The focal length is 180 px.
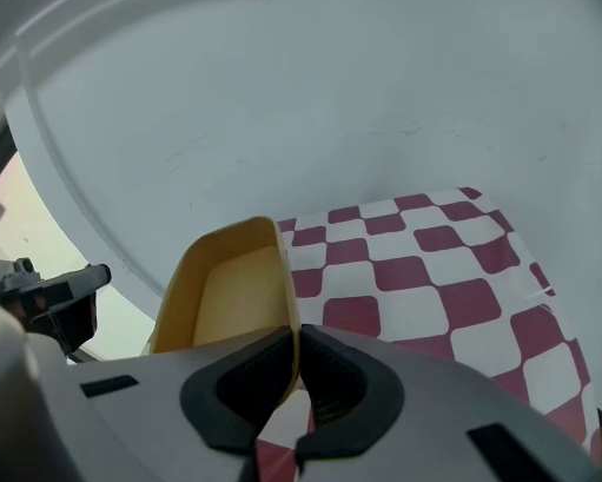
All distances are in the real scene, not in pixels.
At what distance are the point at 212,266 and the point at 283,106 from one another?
0.642 metres

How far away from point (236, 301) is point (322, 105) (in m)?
0.683

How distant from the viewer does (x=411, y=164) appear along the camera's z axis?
0.475 meters

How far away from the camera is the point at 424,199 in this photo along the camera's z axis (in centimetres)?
37.6

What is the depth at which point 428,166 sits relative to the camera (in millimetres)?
436

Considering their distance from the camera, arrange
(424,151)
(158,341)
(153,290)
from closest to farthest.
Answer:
(158,341)
(424,151)
(153,290)

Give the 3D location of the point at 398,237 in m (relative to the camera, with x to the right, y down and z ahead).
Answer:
(0.191, -0.007, 0.324)

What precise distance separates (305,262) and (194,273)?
0.747ft

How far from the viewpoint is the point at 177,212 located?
53.0 centimetres

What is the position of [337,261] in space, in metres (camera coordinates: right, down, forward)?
(0.070, 0.039, 0.337)

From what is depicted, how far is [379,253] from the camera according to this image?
31.2cm

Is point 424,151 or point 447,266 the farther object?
point 424,151

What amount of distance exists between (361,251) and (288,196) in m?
0.468

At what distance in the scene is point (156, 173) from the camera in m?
0.451

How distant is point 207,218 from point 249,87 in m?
0.485

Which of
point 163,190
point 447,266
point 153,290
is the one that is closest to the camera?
point 447,266

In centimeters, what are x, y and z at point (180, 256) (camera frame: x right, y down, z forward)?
(-44.1, 5.8, 58.4)

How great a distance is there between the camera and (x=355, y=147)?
1.912 ft

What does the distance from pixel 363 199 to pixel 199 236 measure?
65.5 cm

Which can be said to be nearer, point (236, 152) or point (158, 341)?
point (158, 341)

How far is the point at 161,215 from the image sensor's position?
0.505 m

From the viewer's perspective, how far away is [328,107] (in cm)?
54.3

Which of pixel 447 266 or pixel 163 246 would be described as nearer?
pixel 447 266
